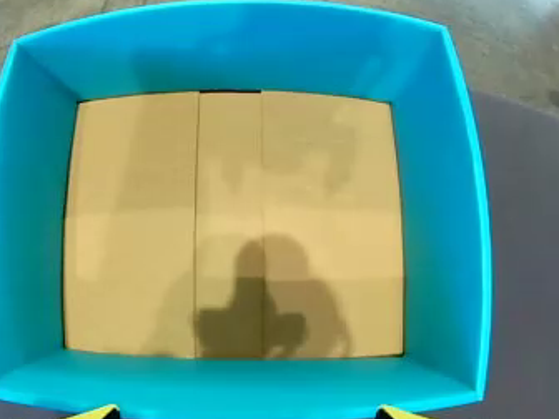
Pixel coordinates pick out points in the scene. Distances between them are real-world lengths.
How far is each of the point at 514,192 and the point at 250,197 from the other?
339mm

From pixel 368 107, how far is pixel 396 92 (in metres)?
0.038

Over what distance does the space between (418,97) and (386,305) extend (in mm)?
209

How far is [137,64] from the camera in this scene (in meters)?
0.303

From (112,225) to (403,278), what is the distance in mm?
303

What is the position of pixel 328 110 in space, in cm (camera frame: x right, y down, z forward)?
(5.4, -10.9, 37.3)

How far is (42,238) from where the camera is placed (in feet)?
0.920

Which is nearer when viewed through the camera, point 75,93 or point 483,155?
point 75,93

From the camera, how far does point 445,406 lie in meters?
0.192

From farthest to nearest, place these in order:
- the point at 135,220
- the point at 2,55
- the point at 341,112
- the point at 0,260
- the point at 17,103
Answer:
1. the point at 2,55
2. the point at 341,112
3. the point at 135,220
4. the point at 17,103
5. the point at 0,260

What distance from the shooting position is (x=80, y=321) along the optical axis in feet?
1.003

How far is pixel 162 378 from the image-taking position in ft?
0.791

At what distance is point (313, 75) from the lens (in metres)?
0.342

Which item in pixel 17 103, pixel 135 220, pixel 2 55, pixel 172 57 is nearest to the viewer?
pixel 17 103

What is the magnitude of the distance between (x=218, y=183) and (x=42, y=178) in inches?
6.95

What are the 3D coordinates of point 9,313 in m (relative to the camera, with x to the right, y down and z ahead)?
(-0.218, 0.073, 0.213)

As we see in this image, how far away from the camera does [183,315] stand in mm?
318

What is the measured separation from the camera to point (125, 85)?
33.7 centimetres

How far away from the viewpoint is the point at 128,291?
317 mm

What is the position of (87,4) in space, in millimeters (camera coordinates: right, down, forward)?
(-841, -1020, 1267)

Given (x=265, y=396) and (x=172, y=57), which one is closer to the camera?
(x=265, y=396)

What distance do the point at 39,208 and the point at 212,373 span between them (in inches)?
8.79

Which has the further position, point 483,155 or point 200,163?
point 483,155
